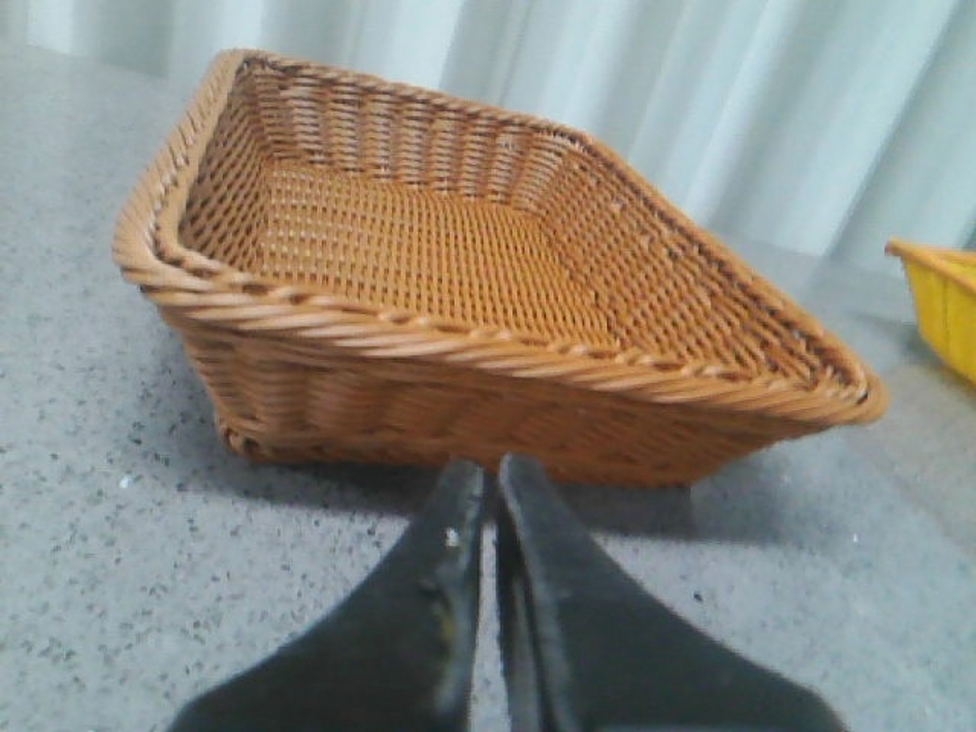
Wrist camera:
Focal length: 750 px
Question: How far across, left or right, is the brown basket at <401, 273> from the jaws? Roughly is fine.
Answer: Something like 4cm to the left.

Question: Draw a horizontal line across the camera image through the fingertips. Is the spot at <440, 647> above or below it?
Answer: The spot at <440, 647> appears below the fingertips in the camera image.

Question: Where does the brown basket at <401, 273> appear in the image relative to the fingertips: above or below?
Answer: In the image, the brown basket at <401, 273> is above the fingertips.

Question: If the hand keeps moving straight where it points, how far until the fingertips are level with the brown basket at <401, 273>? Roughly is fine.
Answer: About 24cm along the axis.

